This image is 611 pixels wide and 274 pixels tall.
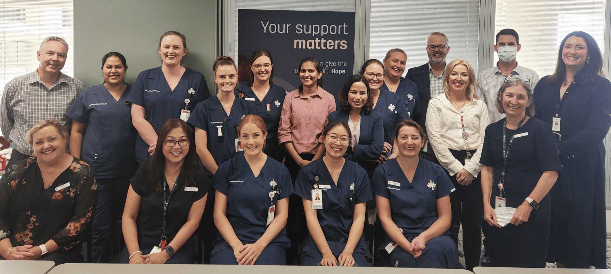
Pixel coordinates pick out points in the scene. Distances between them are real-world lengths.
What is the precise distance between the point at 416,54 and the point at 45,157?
290cm

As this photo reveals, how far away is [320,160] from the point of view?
271 cm

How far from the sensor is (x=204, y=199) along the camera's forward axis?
8.47ft

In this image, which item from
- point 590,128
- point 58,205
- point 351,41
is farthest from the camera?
point 351,41

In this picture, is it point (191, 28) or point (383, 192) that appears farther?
point (191, 28)

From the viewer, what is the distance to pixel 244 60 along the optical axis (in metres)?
3.65

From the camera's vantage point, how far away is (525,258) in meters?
2.87

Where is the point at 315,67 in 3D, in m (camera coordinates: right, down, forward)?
(0.07, -0.50, 3.11)

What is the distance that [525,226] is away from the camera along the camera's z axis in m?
2.90

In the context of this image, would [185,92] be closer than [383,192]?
No

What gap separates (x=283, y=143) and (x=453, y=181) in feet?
4.19

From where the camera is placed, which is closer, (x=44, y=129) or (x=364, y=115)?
(x=44, y=129)

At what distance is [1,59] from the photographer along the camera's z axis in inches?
145

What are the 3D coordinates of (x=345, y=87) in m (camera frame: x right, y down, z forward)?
(0.28, -0.36, 3.09)

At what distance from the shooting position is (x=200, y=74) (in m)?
3.26

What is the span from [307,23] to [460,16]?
1342mm

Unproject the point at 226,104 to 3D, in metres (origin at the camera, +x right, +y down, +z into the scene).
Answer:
(-0.56, -0.23, 3.04)

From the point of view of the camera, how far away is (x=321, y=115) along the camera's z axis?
3143 mm

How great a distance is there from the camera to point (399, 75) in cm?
342

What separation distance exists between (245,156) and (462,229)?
1734mm

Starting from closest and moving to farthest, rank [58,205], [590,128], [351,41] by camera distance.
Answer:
[58,205]
[590,128]
[351,41]

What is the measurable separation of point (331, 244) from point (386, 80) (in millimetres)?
1506

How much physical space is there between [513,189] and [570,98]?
0.83m
